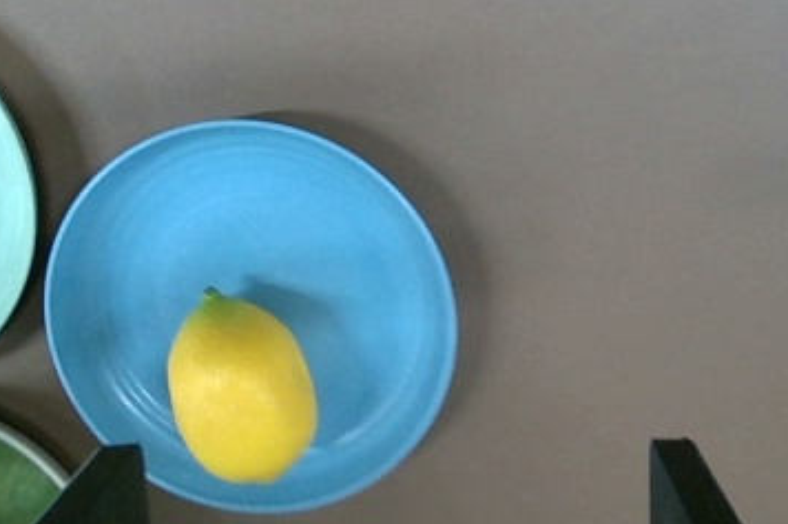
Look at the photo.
Operator: How far does the lemon lie from the point of view of this shot?
Robot: About 375 mm.
Operator: Edge to edge, how wide is the lemon?
Robot: About 61 mm.
Operator: I'd like the distance from the camera to the blue plate at [257, 211].
Robot: About 415 mm.
Operator: For a 90 mm opening, is the blue plate at [257, 211] narrow enough? Return a boolean.
Robot: False
